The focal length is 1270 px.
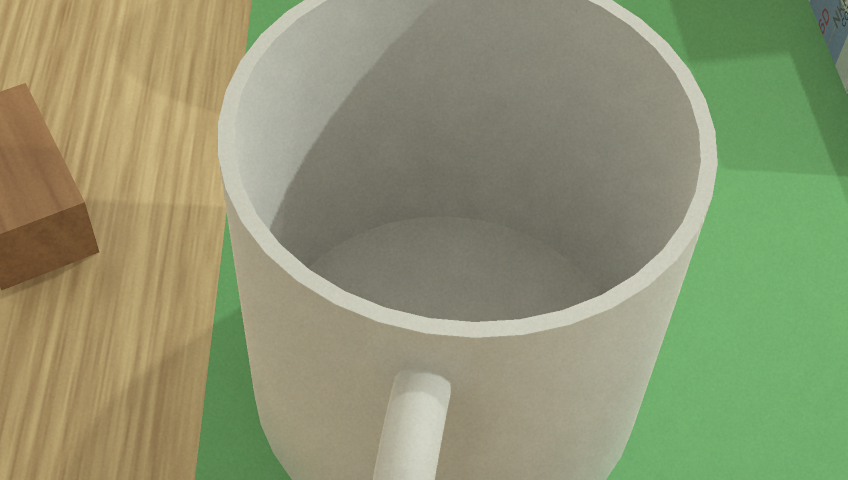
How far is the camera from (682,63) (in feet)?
0.80

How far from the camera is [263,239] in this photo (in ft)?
0.71

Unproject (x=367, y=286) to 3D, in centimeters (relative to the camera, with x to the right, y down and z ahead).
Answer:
(-1.4, 1.1, 31.0)

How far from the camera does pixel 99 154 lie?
1.108 feet

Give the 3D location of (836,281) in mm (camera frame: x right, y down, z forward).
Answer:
(104, 10, 320)

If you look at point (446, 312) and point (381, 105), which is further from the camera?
point (446, 312)

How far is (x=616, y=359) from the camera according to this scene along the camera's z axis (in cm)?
22.8

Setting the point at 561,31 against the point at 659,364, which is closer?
the point at 561,31

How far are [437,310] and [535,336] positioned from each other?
0.329 ft

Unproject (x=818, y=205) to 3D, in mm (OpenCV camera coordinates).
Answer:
(104, -9, 335)

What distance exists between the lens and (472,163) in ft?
1.00

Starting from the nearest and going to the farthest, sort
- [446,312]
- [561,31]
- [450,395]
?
[450,395] < [561,31] < [446,312]

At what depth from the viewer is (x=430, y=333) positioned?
0.20 meters

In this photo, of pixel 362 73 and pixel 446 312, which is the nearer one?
pixel 362 73

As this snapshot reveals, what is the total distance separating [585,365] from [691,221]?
3.1 centimetres

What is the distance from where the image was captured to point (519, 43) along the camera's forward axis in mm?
271

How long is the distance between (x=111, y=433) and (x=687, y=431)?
13.2 cm

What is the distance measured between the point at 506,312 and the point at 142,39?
0.14 m

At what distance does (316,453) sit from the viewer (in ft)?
0.85

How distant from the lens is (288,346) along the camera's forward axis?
0.764 feet

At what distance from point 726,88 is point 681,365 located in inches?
3.73

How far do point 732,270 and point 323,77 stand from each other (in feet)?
0.40

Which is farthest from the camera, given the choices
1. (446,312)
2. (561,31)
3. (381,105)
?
(446,312)
